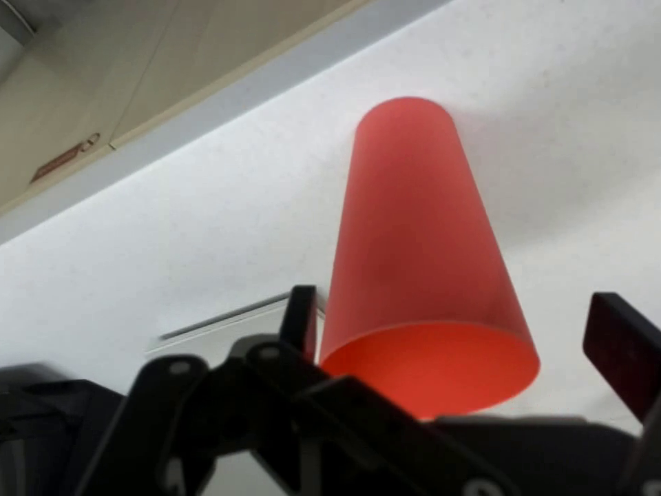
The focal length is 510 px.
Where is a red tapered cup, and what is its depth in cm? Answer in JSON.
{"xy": [422, 302], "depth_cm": 17.1}
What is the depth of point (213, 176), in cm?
31.9
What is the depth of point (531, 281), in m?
0.408
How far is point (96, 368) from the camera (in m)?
0.532
